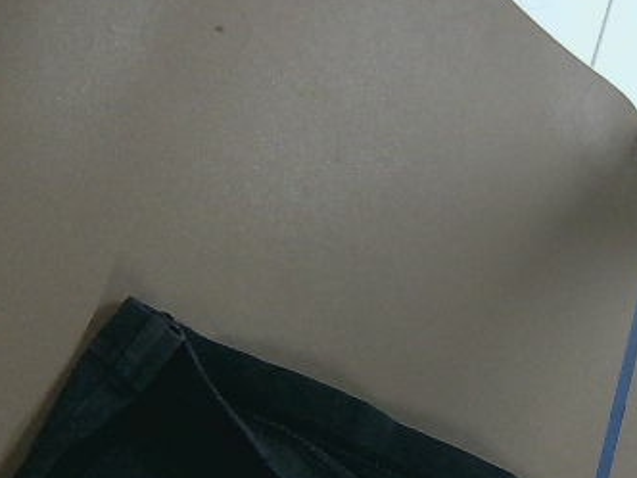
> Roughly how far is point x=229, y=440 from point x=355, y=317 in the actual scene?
7.6 cm
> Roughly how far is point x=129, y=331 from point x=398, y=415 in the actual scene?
12.6 cm
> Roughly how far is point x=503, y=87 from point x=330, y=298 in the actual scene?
14.9 cm
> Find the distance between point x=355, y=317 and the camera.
Close to 37.5 cm.
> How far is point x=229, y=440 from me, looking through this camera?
Somewhere near 33.4 cm.
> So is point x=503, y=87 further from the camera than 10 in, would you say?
yes
